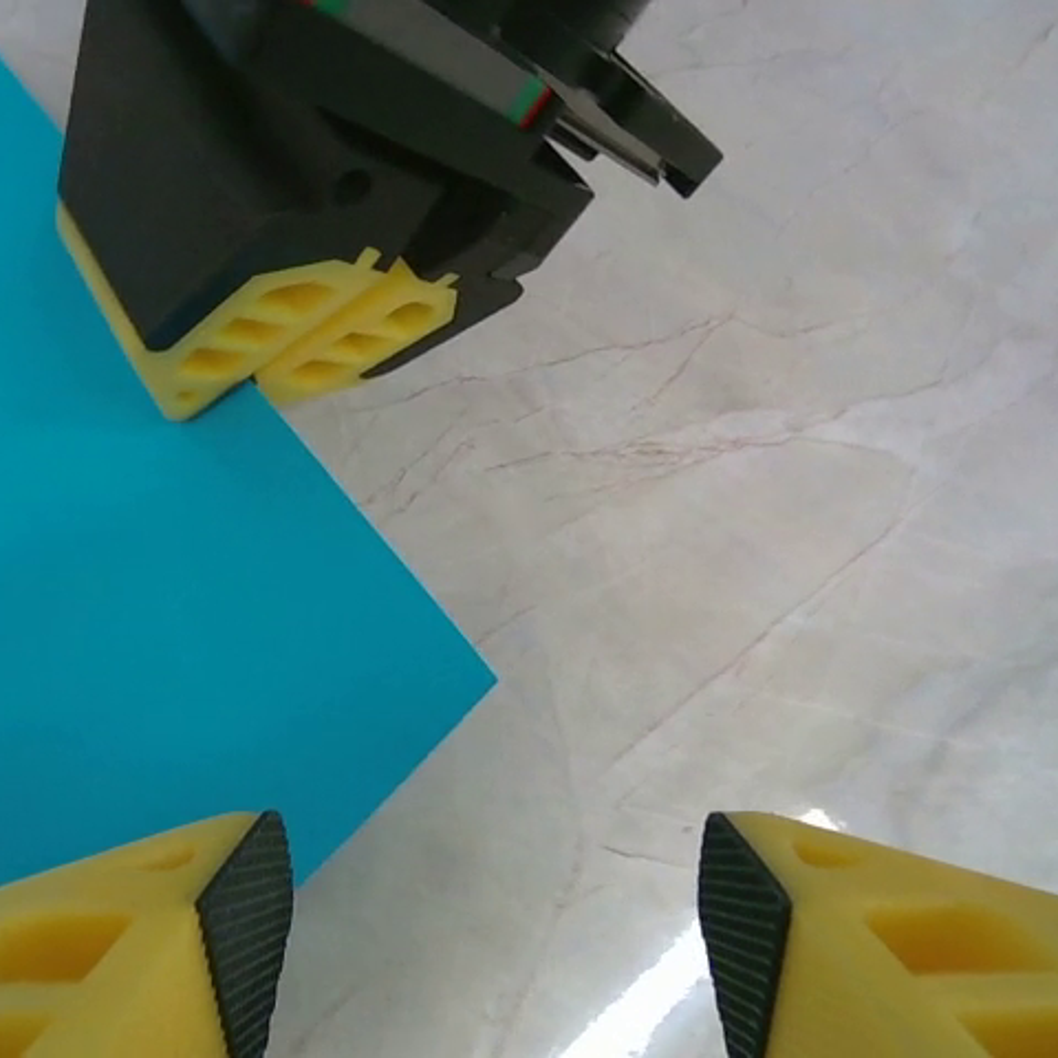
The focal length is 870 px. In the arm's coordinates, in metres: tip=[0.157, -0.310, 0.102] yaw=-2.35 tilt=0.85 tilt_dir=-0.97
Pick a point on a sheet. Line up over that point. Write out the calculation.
Sheet: pixel (58, 574)
Going straight down, the gripper lands at: (396, 867)
Error right in the picture: about -0.069 m
Error up in the picture: about 0.053 m
Picture right, in the arm's axes = (cos(yaw), sin(yaw)) = (cos(-2.35), sin(-2.35)) = (-0.703, -0.711)
Picture up, in the arm's axes = (-sin(yaw), cos(yaw)) = (0.711, -0.703)
Move = error right * picture right + error up * picture up = -0.069 * (-0.703, -0.711) + 0.053 * (0.711, -0.703) = (0.086, 0.012) m
Goal = tip + move = (0.157, -0.310) + (0.086, 0.012) = (0.243, -0.298) m
Distance to move = sqrt(0.086^2 + 0.012^2) = 0.087 m
Lined up already (within 0.02 m)? 0.087 >= 0.02, so no
